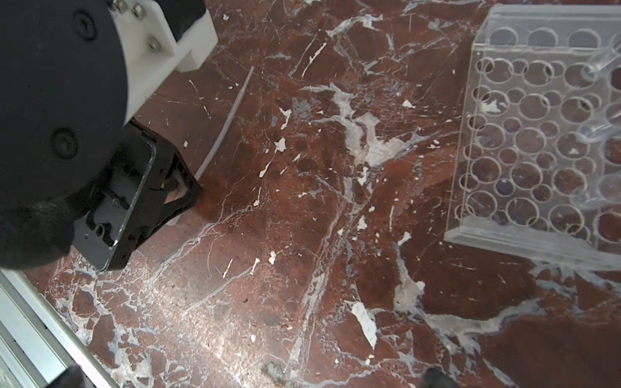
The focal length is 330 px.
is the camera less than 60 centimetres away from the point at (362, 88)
Yes.
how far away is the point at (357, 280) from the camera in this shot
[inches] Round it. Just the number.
9
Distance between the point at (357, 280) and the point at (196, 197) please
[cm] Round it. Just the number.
13
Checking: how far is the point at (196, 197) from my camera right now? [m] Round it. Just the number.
0.25
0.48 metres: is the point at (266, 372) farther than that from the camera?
No.
